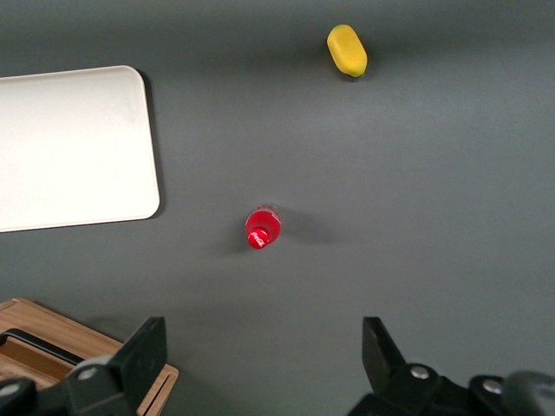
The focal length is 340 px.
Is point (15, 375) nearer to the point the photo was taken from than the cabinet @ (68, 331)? yes
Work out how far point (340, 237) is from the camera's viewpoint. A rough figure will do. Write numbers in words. sixty-two centimetres
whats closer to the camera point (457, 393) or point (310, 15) point (457, 393)
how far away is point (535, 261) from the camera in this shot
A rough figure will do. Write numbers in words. sixty-two centimetres
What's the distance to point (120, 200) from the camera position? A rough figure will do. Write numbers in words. sixty-one centimetres
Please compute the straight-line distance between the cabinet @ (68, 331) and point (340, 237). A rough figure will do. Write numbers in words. fifty-three centimetres
